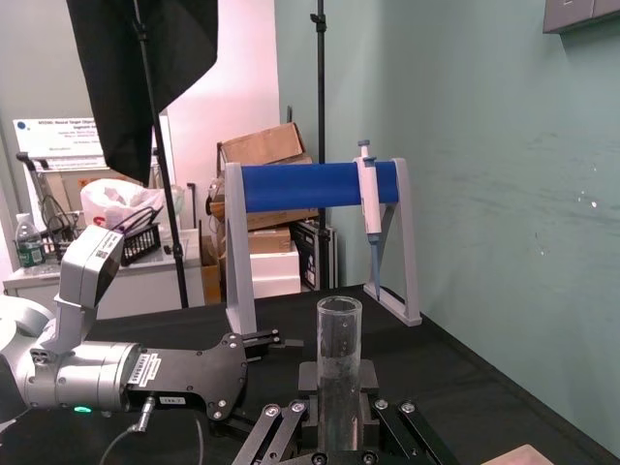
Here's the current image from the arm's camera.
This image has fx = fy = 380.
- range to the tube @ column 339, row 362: 14.9 centimetres.
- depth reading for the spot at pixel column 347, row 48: 150.2 centimetres.
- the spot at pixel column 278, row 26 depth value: 244.5 centimetres.
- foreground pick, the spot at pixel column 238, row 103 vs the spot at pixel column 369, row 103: The spot at pixel column 369, row 103.
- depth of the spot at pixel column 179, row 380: 32.4 centimetres.
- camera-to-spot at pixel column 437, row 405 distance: 45.7 centimetres.
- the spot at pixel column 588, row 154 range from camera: 65.1 centimetres.
